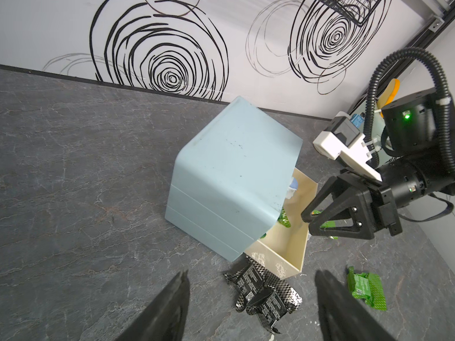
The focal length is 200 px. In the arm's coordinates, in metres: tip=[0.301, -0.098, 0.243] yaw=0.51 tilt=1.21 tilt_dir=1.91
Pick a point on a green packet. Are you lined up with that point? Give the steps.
Green packet: pixel (363, 283)
Going straight down, the gripper lands at: (179, 322)
Gap right in the picture ≈ 0.349 m
Gap up in the picture ≈ 0.069 m
Picture right, in the arm's axes = (cos(yaw), sin(yaw)) = (cos(0.51), sin(0.51)) = (0.873, 0.488)
Picture up, in the arm's axes = (-sin(yaw), cos(yaw)) = (-0.488, 0.873)
Move = gap right × picture right + gap up × picture up = 0.349 × (0.873, 0.488) + 0.069 × (-0.488, 0.873) = (0.271, 0.231) m
New position = tip + move = (0.301, -0.098) + (0.271, 0.231) = (0.572, 0.133) m
Distance to move = √(0.271² + 0.231²) = 0.356 m
Lined up (within 0.02 m)? 0.356 ≥ 0.02, so no
